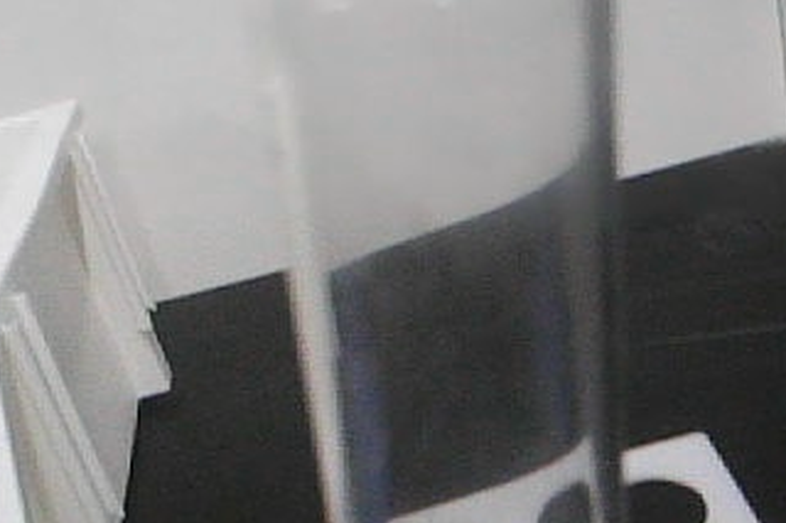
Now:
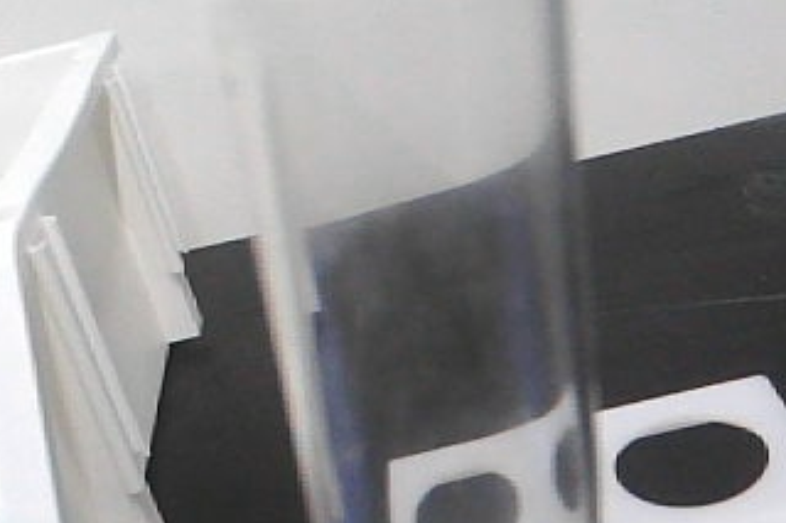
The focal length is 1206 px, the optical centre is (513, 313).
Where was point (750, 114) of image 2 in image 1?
[702, 152]
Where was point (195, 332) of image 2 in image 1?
[165, 386]
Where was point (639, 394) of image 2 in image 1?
hidden
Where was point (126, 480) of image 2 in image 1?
out of view
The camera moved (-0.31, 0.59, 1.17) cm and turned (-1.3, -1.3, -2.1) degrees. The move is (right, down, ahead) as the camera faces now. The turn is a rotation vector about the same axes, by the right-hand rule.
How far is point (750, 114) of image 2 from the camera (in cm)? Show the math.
Same point in image 1: (702, 152)
Lens distortion: small
Without the rotation = (702, 152) rotated by (1.3, 1.3, 2.1) degrees = (737, 131)
Shift in y = 131 - 114 = 17 px
Pixels from centre = 131 - 313 = -182 px
Depth = (focal length · move down - pixels from centre · move ahead) / shift = (1206 · 0.59 - (-182) · 1.17) / 17 = (711.54 - (-212.94)) / 17 = 924.48 / 17 = 54.4 cm
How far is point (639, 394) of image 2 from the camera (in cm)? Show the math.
Same point in image 1: hidden, so can't triangulate
Estimated depth ≈ 37.4 cm
